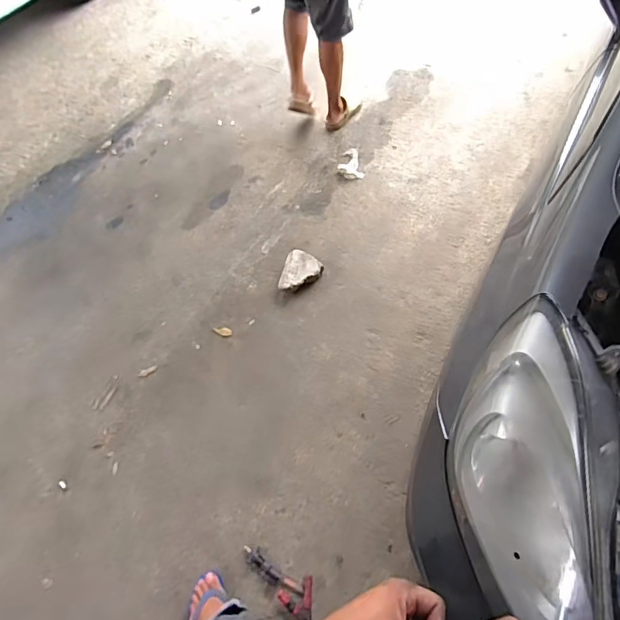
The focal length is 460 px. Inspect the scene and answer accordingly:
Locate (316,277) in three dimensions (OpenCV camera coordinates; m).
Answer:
(0.035, -0.134, 1.774)

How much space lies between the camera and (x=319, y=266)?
5.832 ft

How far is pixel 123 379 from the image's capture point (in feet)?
5.950

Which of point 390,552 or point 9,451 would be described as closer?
point 390,552

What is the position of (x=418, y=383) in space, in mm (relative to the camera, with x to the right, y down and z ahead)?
(368, 239, 1526)

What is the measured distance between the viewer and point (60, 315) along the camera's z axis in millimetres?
2087

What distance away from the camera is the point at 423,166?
1.955m

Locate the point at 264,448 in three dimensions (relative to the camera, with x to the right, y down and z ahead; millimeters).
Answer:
(-132, 433, 1566)

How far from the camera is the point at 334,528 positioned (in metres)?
1.427

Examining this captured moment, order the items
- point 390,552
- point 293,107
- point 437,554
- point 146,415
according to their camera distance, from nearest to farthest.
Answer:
point 437,554, point 390,552, point 146,415, point 293,107

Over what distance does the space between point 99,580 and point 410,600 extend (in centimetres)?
141.1

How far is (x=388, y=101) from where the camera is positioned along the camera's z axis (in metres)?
2.192

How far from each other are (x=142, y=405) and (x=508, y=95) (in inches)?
83.37

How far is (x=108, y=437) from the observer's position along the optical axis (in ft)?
5.676

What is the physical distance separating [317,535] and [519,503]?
95.3 cm

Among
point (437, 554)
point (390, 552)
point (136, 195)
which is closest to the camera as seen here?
point (437, 554)

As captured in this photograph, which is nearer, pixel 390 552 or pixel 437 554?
pixel 437 554

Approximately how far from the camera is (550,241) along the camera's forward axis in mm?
637

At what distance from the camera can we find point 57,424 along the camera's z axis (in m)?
1.795

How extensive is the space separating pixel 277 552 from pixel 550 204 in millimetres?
1234

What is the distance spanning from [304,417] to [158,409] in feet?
1.729

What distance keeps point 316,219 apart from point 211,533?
46.45 inches

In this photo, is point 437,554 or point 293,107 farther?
point 293,107
